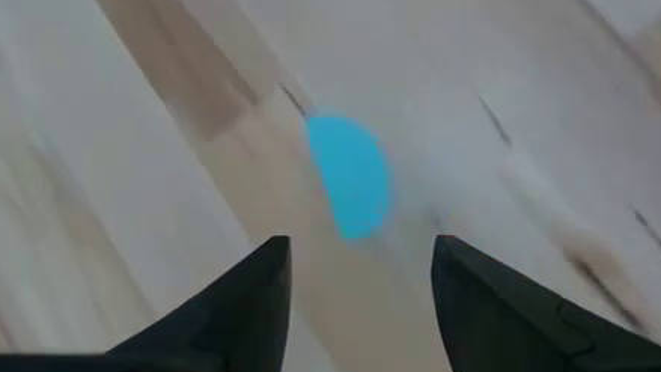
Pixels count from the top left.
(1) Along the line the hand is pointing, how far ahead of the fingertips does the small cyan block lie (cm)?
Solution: About 5.6 centimetres
